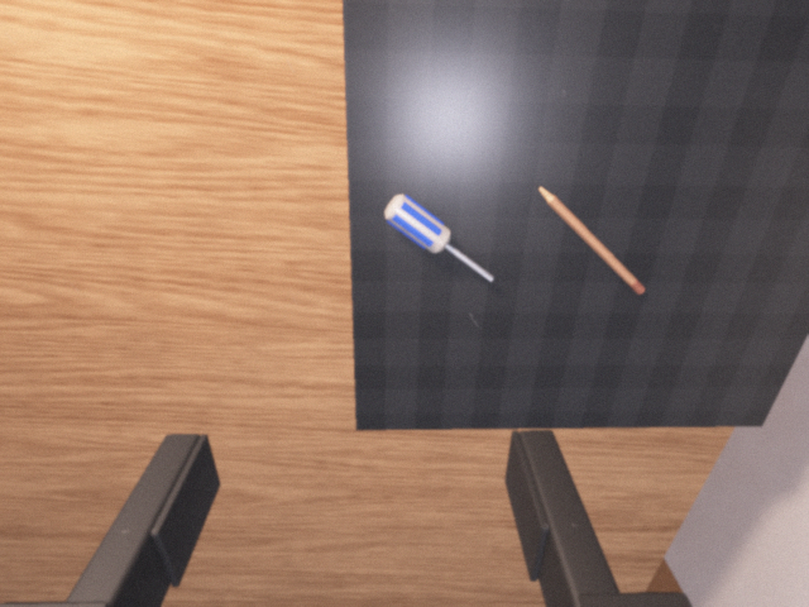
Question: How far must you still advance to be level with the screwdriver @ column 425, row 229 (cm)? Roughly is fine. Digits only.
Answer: 22

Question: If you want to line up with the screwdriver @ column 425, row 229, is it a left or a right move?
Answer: right

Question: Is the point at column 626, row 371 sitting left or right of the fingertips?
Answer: right

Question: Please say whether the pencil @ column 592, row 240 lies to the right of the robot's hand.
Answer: Yes.

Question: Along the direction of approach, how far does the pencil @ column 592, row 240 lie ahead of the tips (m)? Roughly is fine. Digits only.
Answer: 0.24

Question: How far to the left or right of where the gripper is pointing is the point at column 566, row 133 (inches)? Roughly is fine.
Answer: right: 5

